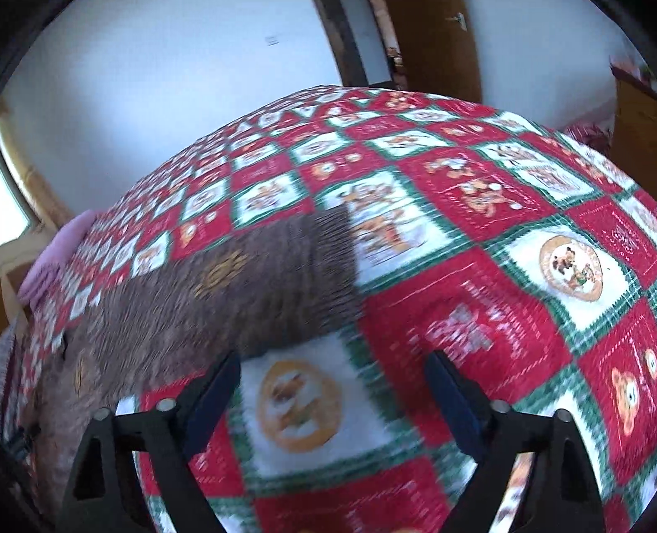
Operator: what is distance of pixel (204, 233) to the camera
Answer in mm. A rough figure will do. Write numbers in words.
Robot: two hundred eighty-six millimetres
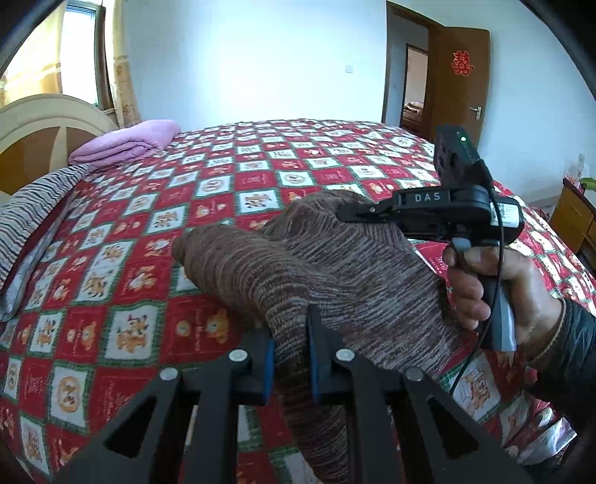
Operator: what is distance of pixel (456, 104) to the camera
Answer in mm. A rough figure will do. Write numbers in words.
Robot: one thousand six hundred twenty-six millimetres
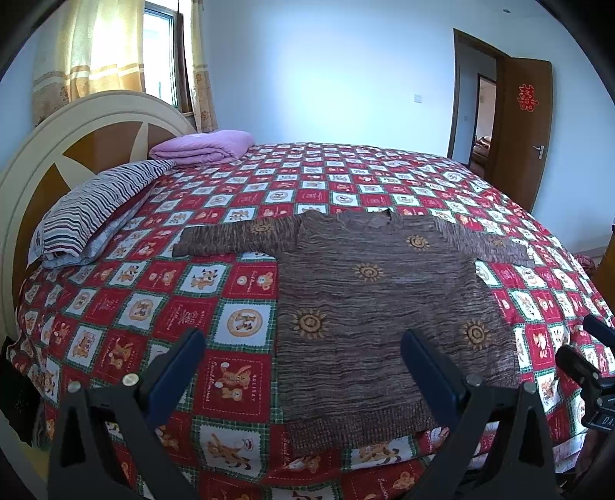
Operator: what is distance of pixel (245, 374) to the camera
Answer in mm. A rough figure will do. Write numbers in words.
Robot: two hundred sixty-seven millimetres
